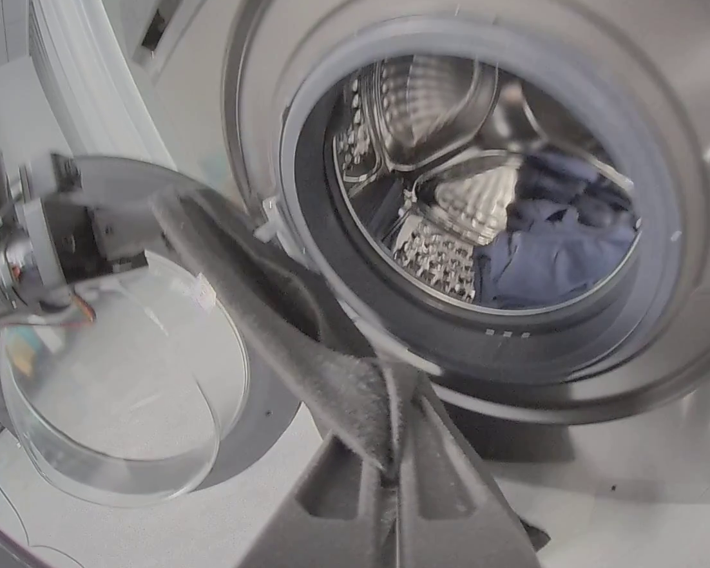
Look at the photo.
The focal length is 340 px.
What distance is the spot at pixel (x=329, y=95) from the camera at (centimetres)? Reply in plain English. The camera is separated from the spot at pixel (x=329, y=95) by 21.8 cm.
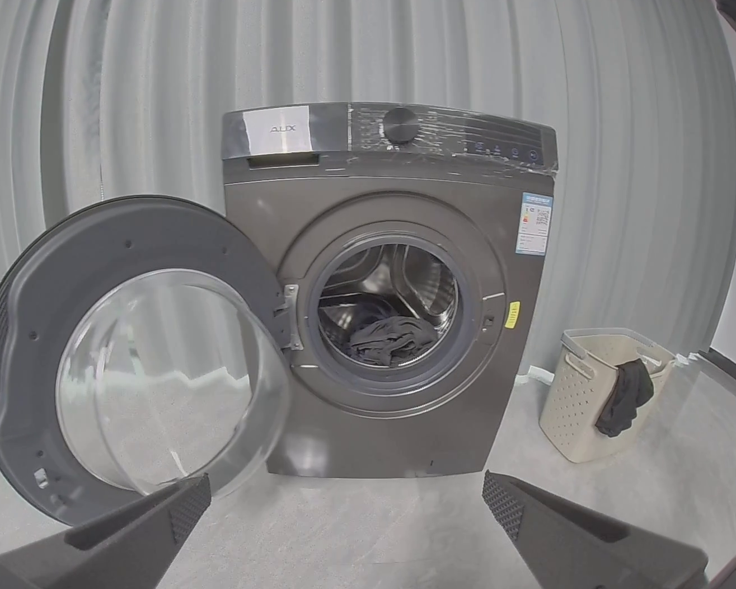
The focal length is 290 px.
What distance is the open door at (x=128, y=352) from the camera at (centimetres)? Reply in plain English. The camera is separated from the open door at (x=128, y=352) by 24.6 cm.
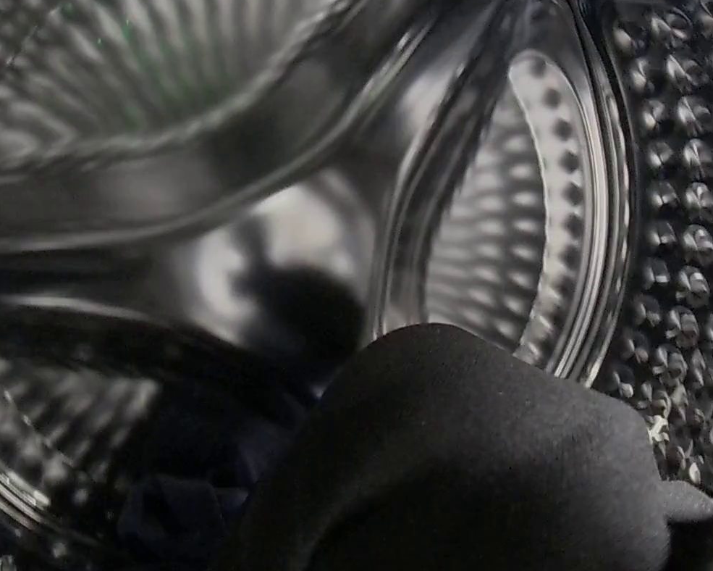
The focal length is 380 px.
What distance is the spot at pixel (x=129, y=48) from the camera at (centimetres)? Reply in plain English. The camera is separated from the spot at pixel (x=129, y=48) by 13.8 cm.
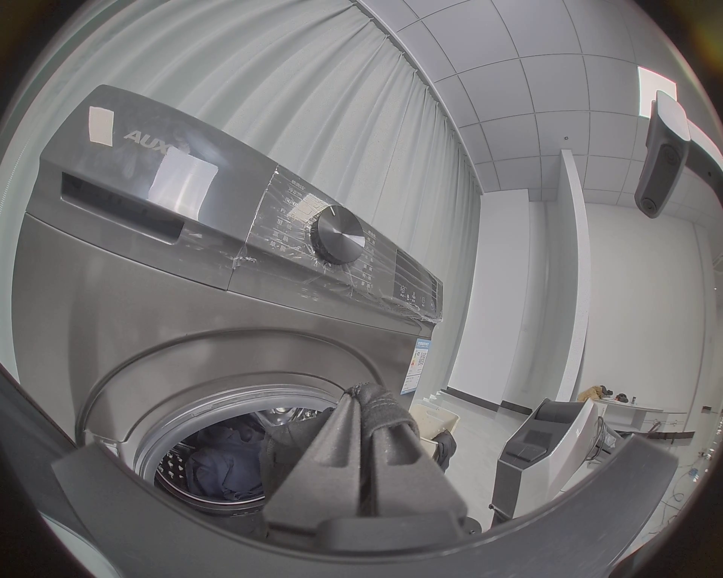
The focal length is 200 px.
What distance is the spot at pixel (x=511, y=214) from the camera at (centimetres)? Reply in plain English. The camera is separated from the spot at pixel (x=511, y=214) by 214.3 cm.
